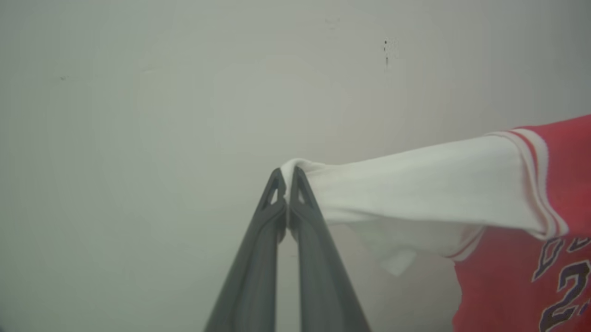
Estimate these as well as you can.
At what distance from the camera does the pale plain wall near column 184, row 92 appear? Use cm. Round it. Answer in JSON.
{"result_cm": 38}
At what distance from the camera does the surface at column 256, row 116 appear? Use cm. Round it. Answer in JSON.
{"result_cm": 41}
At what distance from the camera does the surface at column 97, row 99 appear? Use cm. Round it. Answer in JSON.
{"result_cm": 36}
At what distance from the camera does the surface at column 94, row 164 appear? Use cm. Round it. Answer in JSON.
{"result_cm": 38}
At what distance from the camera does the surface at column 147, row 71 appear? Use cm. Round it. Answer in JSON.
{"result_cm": 37}
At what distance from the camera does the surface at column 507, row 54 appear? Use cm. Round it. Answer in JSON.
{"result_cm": 37}
